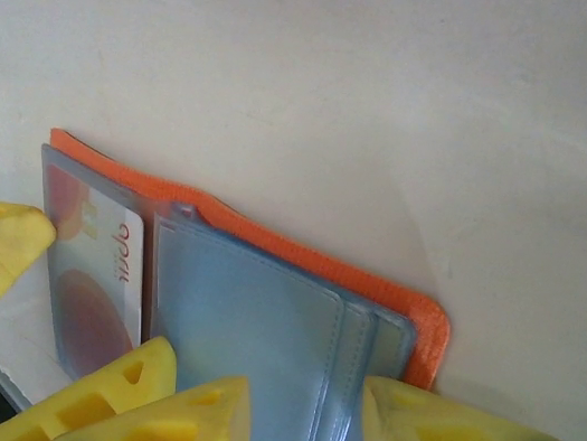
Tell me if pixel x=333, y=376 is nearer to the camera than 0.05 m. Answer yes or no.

No

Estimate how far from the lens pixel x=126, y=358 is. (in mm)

109

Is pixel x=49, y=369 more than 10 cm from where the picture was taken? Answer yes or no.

Yes

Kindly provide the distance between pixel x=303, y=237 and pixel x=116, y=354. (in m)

0.09

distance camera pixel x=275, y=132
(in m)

0.10

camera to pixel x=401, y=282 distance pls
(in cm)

9

